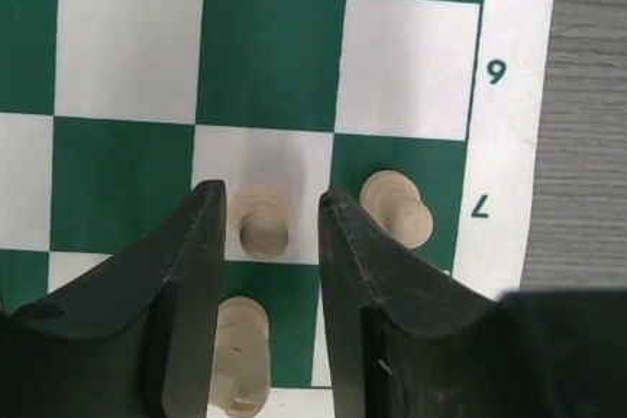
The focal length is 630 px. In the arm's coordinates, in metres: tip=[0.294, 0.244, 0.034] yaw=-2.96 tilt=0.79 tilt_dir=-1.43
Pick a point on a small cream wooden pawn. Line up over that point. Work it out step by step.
Small cream wooden pawn: pixel (393, 204)
Going straight down, the gripper lands at: (266, 184)
Error right in the picture: about 0.030 m
Error up in the picture: about -0.002 m
Picture right, in the arm's axes = (cos(yaw), sin(yaw)) = (cos(-2.96), sin(-2.96)) = (-0.984, -0.181)
Picture up, in the arm's axes = (-sin(yaw), cos(yaw)) = (0.181, -0.984)
Move = error right * picture right + error up * picture up = 0.030 * (-0.984, -0.181) + (-0.002) * (0.181, -0.984) = (-0.030, -0.003) m
New position = tip + move = (0.294, 0.244) + (-0.030, -0.003) = (0.264, 0.241) m
Distance to move = sqrt((-0.030)^2 + (-0.003)^2) = 0.030 m
Lined up before the move (within 0.02 m)? 0.030 >= 0.02, so no
